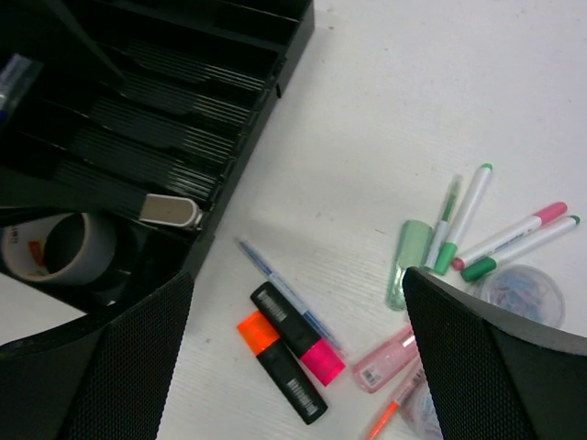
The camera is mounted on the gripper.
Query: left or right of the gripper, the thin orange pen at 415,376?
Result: right
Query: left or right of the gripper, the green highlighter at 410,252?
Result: right
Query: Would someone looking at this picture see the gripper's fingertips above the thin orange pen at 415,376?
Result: yes
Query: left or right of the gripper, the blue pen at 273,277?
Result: left
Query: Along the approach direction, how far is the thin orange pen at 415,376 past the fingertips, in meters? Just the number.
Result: 0.016
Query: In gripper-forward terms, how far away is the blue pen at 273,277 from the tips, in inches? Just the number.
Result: 3.9
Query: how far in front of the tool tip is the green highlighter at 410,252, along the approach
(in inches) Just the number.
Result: 4.4
